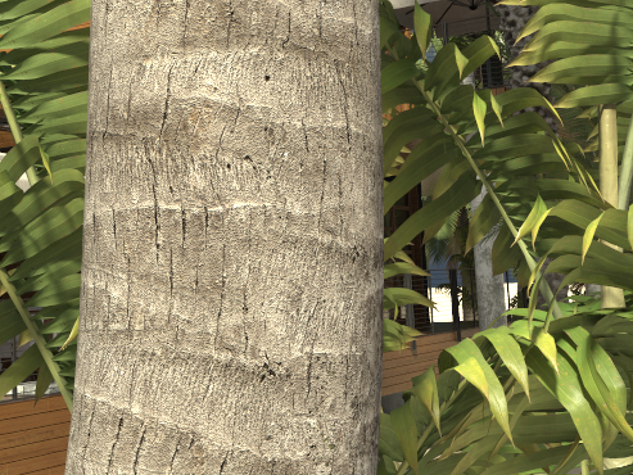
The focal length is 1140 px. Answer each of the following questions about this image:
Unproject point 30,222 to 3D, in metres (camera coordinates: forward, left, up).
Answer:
(2.79, 0.69, 0.04)

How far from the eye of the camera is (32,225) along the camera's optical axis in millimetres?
2791

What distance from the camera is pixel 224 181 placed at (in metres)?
1.36

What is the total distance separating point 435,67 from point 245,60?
5.52 feet

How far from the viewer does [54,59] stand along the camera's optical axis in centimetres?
291

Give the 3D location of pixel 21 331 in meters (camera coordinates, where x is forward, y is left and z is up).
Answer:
(3.02, 0.76, -0.24)

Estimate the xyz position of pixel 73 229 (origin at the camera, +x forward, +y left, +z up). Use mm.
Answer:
(2756, 577, 22)

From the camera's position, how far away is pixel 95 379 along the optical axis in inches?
56.4

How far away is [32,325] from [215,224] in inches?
64.0

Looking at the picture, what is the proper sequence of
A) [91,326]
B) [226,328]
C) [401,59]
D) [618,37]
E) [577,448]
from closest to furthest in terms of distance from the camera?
[226,328] < [91,326] < [577,448] < [401,59] < [618,37]

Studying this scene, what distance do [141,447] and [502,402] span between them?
1021 mm

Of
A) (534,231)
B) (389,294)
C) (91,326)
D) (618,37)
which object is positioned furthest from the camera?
(389,294)

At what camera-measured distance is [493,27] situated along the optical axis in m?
18.7

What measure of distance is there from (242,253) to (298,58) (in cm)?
25

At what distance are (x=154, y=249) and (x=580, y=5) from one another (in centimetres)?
214

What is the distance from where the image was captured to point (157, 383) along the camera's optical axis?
1373 mm

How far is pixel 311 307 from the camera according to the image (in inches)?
54.7

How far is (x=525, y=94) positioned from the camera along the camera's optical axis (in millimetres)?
2839

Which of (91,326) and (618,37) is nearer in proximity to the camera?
(91,326)

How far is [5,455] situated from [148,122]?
28.7ft

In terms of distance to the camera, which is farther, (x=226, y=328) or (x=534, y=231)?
(x=534, y=231)

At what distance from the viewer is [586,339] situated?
2336 mm

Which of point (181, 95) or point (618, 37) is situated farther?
point (618, 37)
